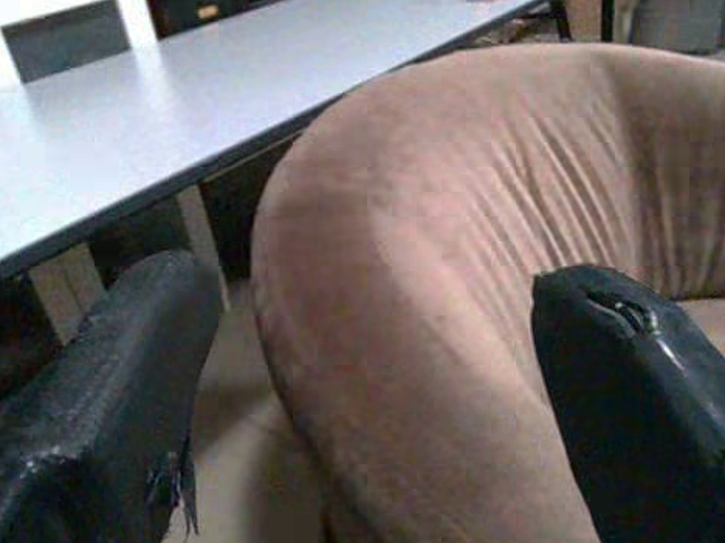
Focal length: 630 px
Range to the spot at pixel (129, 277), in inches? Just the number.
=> 3
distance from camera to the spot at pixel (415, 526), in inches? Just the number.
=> 14
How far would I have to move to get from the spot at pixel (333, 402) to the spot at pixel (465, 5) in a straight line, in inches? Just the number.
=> 35
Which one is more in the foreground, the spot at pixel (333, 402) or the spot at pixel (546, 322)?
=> spot at pixel (546, 322)
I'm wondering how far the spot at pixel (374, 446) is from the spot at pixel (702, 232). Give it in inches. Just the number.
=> 25
